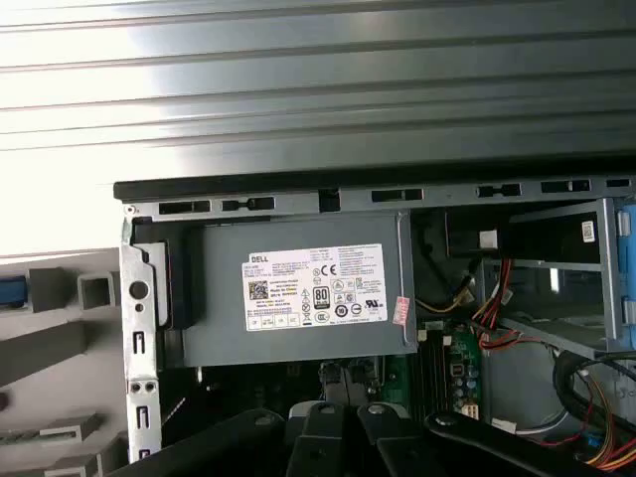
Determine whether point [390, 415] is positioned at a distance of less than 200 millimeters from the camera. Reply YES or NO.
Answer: YES
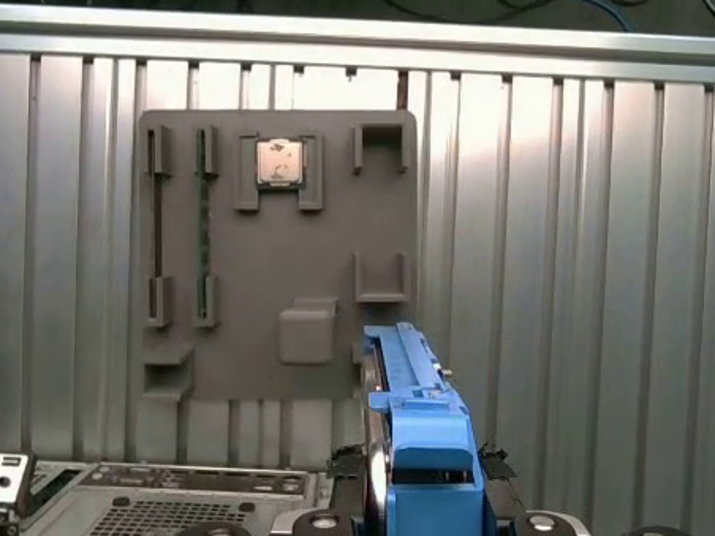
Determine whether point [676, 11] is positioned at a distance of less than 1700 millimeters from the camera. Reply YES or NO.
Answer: YES
